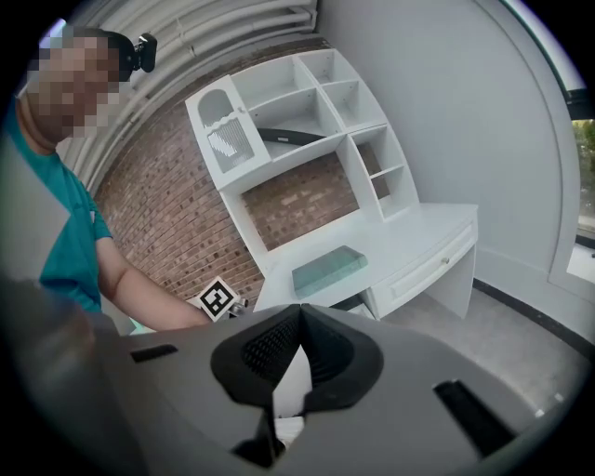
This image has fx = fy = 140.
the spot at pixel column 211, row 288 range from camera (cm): 24.2
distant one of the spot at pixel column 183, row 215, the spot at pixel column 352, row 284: spot at pixel column 183, row 215
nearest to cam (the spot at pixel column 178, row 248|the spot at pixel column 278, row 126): spot at pixel column 278, row 126
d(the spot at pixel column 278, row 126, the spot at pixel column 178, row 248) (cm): 121.6
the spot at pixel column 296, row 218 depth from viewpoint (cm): 97.2
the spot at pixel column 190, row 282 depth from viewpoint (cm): 102.9
